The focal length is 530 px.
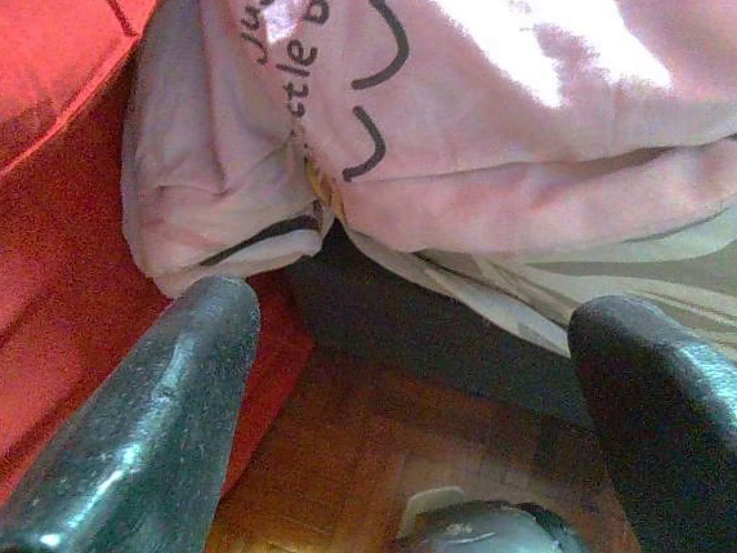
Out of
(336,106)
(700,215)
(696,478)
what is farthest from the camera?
(336,106)

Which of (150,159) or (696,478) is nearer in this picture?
(696,478)

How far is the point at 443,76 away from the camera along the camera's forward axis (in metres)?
0.19

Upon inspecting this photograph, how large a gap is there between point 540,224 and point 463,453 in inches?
15.09

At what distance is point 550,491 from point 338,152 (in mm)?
437

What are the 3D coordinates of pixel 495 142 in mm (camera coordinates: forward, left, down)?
(195, -48, -51)

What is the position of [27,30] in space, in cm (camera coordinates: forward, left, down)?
(17.7, 11.6, -8.4)

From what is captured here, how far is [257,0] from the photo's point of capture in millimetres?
229

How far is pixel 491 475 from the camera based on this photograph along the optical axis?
0.52 m

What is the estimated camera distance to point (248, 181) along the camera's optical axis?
0.953 feet

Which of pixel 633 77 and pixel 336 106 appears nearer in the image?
pixel 633 77

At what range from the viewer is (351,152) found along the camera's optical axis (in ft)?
0.75

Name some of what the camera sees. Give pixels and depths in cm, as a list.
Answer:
- wooden floor (349, 453): 53.1 cm

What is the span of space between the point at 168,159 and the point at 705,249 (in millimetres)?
277

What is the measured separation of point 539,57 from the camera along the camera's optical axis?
0.571ft

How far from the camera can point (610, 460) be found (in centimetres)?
8.6

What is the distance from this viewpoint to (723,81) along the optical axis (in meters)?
0.15

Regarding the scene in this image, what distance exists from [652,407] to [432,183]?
15.6 cm
